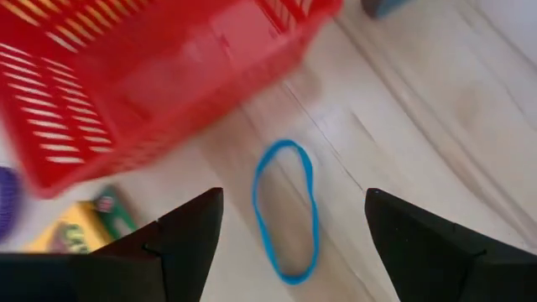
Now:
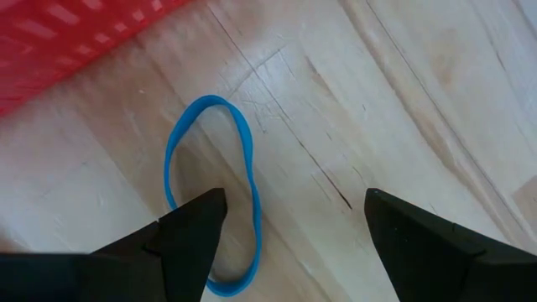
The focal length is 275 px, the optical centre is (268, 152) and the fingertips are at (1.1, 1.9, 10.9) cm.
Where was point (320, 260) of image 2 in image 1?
[365, 266]
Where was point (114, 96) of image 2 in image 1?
[224, 141]
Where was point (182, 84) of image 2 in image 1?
[266, 132]
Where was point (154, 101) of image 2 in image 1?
[248, 144]
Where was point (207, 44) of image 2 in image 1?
[283, 106]
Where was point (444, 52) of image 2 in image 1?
[465, 103]
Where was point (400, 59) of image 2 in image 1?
[428, 112]
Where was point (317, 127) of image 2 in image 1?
[360, 161]
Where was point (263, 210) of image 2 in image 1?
[321, 223]
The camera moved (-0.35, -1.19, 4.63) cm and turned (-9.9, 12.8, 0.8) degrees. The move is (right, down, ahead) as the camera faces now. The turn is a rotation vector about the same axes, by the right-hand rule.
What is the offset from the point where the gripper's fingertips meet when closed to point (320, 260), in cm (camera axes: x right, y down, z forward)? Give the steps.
In image 1: (365, 266)
Lens distortion: small
Without the rotation = (365, 266) rotated by (9.9, -12.8, -0.8) degrees = (298, 208)
Shift in y = 208 - 260 = -52 px
Pixels from centre = 208 - 152 = 56 px
Depth = (focal length * move down - pixels from centre * move ahead) / shift = (275 * (-1.19) - 56 * 4.63) / (-52) = (-327.25 - 259.28) / (-52) = -586.53 / (-52) = 11.3 cm
Right of the camera = (x - centre x) * depth / focal length = (320 - 268) * 11.3 / 275 = 2.1 cm
Down from the camera = (y - centre y) * depth / focal length = (260 - 152) * 11.3 / 275 = 4.4 cm
Offset = (right, down, depth) - fingertips = (2.1, 4.4, 11.3) - (1.1, 1.9, 10.9) = (1.0, 2.5, 0.4) cm
Between the fingers? no
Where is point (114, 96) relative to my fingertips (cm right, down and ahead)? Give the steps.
In image 1: (224, 141)
Lens distortion: small
Without the rotation = (224, 141) rotated by (9.9, -12.8, -0.8) degrees = (155, 91)
Shift in x = 155 - 114 = 41 px
Pixels from centre = 155 - 268 = -113 px
Depth = (focal length * move right - pixels from centre * move ahead) / shift = (275 * (-0.35) - (-113) * 4.63) / 41 = (-96.25 - (-523.19)) / 41 = 426.94 / 41 = 10.4 cm
Right of the camera = (x - centre x) * depth / focal length = (114 - 268) * 10.4 / 275 = -5.8 cm
Down from the camera = (y - centre y) * depth / focal length = (96 - 152) * 10.4 / 275 = -2.1 cm
Offset = (right, down, depth) - fingertips = (-5.8, -2.1, 10.4) - (1.1, 1.9, 10.9) = (-6.9, -4.0, -0.5) cm
Between the fingers? no
